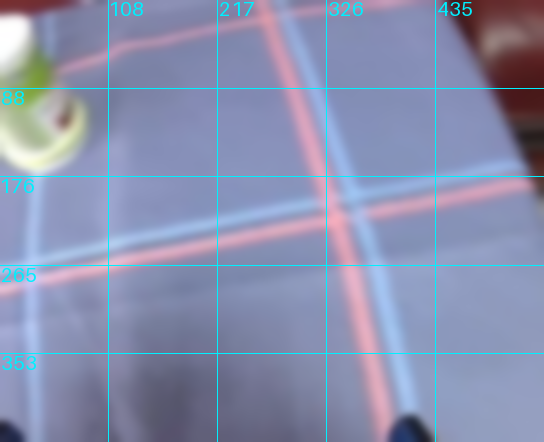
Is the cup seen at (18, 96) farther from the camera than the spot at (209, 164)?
No.
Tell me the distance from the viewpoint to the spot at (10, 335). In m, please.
The estimated depth of the spot at (10, 335) from the camera is 0.226 meters.
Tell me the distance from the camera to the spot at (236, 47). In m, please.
The spot at (236, 47) sits 0.309 meters from the camera.
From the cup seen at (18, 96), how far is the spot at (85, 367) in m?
The cup seen at (18, 96) and the spot at (85, 367) are 0.140 meters apart.
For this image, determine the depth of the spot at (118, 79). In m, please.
Relative to the camera, the spot at (118, 79) sits at a depth of 0.304 meters.
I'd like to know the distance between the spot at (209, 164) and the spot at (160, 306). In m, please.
As the crow flies, the spot at (209, 164) to the spot at (160, 306) is 0.082 meters.
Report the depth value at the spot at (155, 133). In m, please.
The depth of the spot at (155, 133) is 0.279 meters.
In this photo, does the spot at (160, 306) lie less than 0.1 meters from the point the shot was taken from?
No.
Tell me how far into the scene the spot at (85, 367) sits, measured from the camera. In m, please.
The camera depth at the spot at (85, 367) is 0.216 meters.
